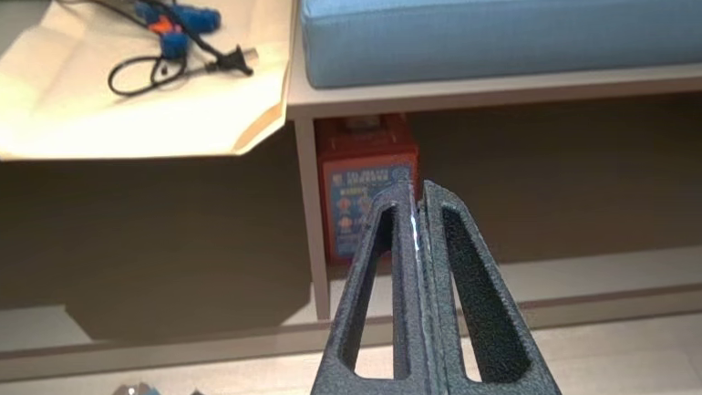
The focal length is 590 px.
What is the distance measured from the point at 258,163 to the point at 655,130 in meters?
0.759

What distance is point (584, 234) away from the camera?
0.953m

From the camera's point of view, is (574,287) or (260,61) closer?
(260,61)

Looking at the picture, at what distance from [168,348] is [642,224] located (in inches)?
30.38

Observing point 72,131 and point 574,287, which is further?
point 574,287

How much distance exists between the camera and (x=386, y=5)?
597 mm

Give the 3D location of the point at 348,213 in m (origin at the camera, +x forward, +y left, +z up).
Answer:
(0.872, 0.003, -0.025)

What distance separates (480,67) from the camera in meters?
0.640

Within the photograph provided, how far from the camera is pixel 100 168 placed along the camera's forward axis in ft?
3.625

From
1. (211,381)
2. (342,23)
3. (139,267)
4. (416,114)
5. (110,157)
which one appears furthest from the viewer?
(416,114)

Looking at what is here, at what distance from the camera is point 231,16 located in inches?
30.41

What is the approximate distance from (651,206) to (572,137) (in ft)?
0.686

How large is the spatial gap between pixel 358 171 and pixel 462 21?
285 millimetres

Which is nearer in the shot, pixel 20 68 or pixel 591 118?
pixel 20 68

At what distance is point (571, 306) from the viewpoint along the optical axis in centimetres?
88.1

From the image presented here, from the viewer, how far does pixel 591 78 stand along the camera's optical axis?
64.4 cm

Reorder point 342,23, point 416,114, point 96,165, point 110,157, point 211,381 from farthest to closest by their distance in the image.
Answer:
point 416,114 > point 96,165 > point 211,381 > point 342,23 > point 110,157

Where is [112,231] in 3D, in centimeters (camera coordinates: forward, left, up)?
(99.0, 39.4, -5.7)

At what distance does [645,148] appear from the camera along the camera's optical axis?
110.3 cm

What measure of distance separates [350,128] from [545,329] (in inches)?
17.04

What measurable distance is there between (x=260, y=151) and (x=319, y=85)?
50.0 centimetres

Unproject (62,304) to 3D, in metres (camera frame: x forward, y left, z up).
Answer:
(0.886, 0.430, -0.160)

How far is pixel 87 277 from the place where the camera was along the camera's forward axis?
3.024ft
